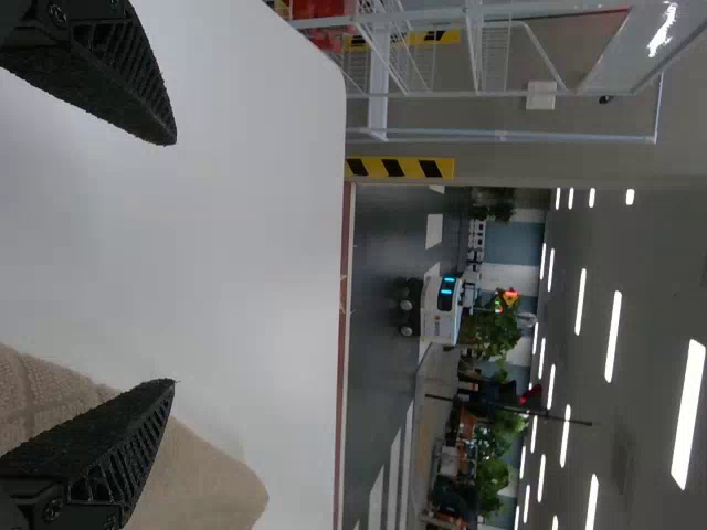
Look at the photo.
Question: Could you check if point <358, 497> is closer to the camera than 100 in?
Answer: No

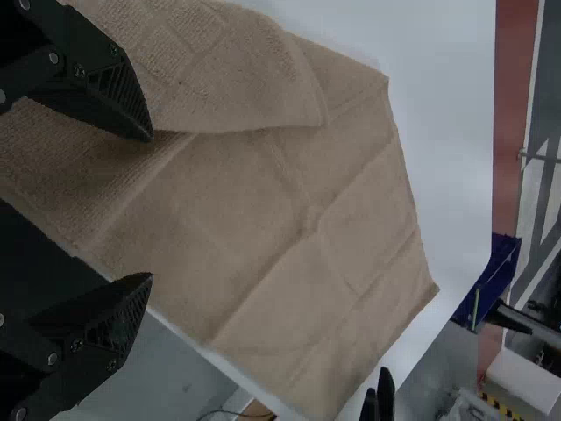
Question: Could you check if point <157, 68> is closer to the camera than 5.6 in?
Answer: No

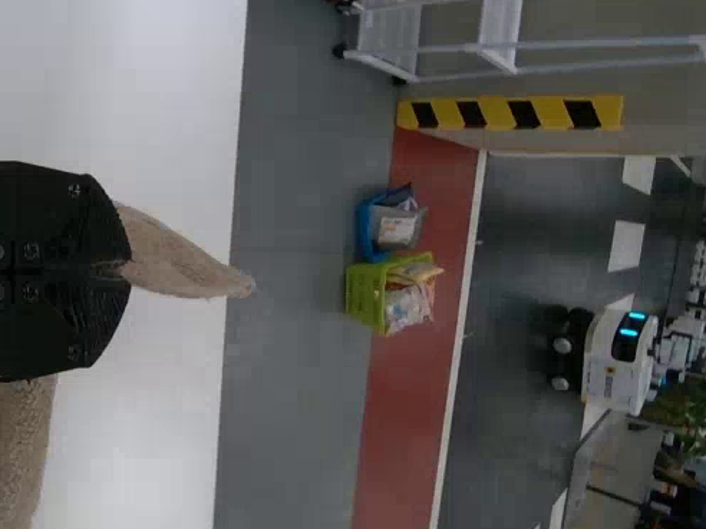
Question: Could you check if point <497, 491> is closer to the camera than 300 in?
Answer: Yes

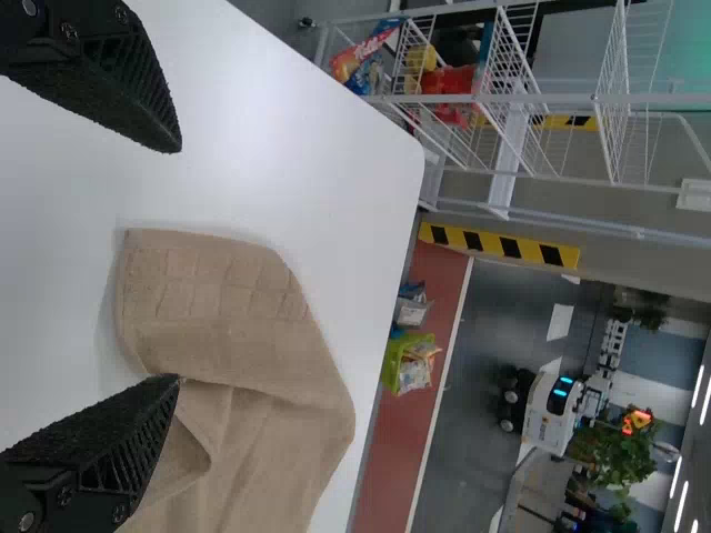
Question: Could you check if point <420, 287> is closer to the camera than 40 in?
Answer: No

